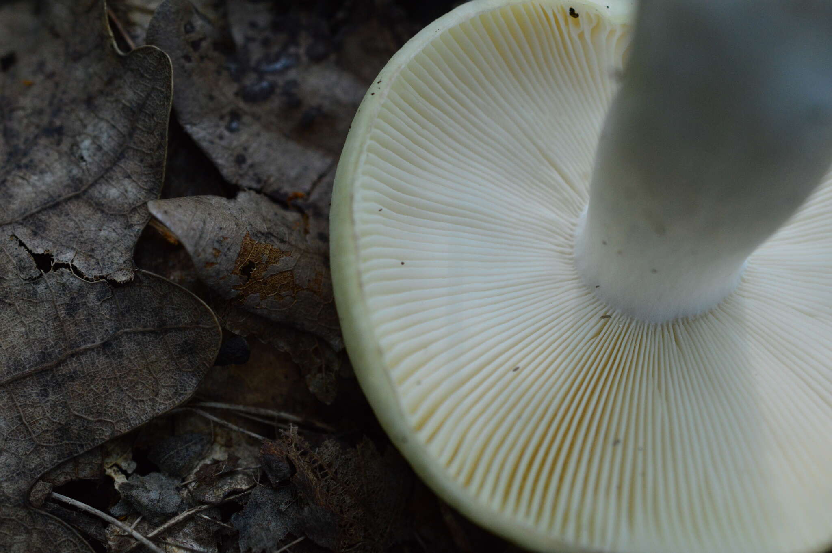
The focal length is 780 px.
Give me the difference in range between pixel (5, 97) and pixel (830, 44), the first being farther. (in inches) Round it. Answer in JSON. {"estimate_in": 2}
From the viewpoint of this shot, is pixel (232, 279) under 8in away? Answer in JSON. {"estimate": true}
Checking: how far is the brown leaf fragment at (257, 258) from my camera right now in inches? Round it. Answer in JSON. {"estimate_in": 4}
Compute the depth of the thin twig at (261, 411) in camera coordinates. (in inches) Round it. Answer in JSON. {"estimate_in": 4}
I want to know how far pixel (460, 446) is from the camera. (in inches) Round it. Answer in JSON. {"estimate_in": 3}
